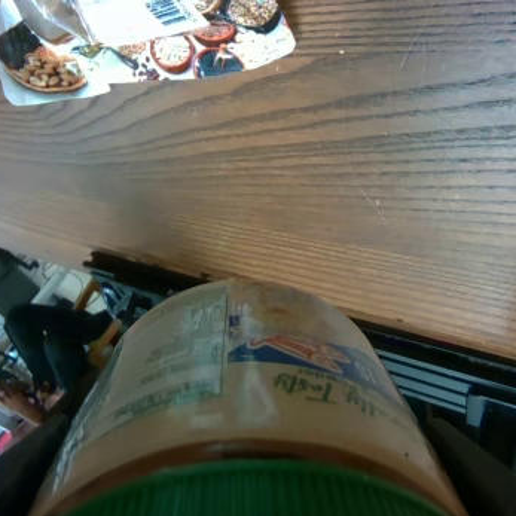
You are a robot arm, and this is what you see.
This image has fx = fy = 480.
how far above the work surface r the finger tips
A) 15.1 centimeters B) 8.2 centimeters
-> A
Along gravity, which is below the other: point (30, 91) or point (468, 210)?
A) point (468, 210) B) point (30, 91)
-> A
